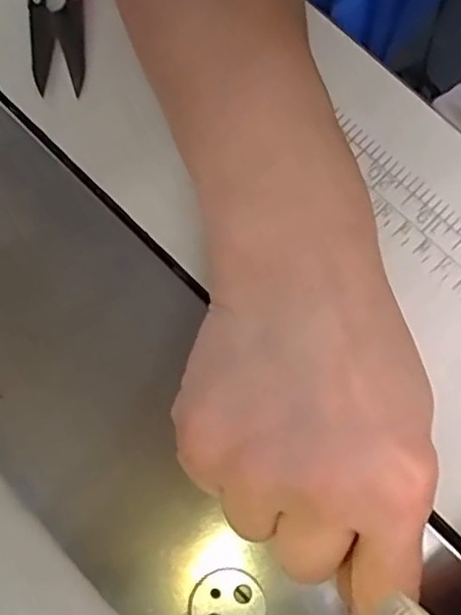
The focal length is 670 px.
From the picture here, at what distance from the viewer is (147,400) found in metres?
0.263

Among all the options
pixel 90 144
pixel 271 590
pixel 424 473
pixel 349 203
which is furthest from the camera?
pixel 90 144

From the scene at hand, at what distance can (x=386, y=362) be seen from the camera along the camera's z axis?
0.644 ft

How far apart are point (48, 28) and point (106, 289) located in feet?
0.358

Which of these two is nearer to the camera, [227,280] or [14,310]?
[227,280]

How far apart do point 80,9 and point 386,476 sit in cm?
22.4

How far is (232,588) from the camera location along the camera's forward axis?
237mm

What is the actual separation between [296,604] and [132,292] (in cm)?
13.6

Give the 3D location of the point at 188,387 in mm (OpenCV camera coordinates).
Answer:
(-13, 25, 208)

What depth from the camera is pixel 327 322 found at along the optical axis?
195mm

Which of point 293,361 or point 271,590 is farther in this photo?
point 271,590

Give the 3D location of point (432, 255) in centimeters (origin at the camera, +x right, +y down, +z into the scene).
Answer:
(7.7, -2.0, 25.2)

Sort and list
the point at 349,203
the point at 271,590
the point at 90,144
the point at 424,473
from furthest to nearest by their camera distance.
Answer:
the point at 90,144 → the point at 271,590 → the point at 349,203 → the point at 424,473

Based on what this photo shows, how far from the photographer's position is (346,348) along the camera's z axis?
0.192m

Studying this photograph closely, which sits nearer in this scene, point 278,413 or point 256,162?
point 278,413

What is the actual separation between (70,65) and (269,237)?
0.432 ft

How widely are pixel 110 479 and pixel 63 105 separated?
0.491ft

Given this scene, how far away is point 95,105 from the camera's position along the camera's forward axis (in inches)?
10.72

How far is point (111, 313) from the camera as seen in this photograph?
0.278m

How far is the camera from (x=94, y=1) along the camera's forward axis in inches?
11.03

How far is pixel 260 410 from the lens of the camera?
189mm

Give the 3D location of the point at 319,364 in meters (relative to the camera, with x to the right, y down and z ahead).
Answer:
(0.026, 0.016, 0.191)
